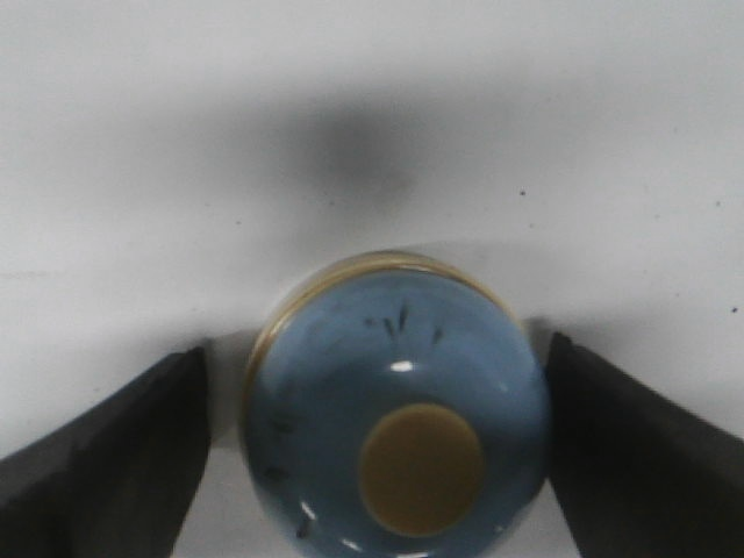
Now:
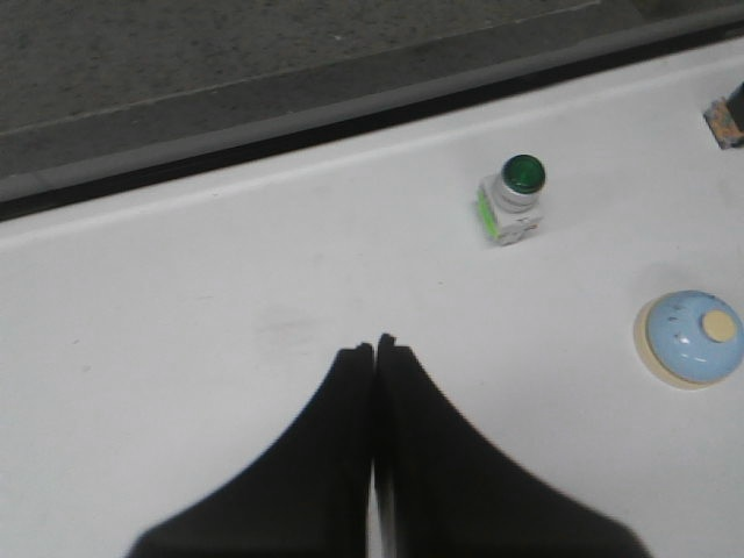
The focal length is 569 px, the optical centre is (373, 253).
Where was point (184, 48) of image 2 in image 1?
out of view
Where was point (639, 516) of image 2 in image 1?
out of view
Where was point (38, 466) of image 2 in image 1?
out of view
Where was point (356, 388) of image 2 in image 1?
on the gripper
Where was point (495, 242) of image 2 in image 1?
out of view
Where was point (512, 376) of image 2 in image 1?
out of view
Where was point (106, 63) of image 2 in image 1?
out of view
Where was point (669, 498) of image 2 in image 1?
out of view
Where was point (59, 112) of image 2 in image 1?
out of view
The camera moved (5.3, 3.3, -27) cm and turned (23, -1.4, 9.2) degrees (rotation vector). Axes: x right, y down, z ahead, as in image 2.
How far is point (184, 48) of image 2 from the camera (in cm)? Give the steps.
Same point in image 1: out of view, so can't triangulate
Depth by eye ≈ 33.5 cm
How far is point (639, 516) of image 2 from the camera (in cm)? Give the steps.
Same point in image 1: out of view, so can't triangulate
Depth by eye ≈ 34.3 cm
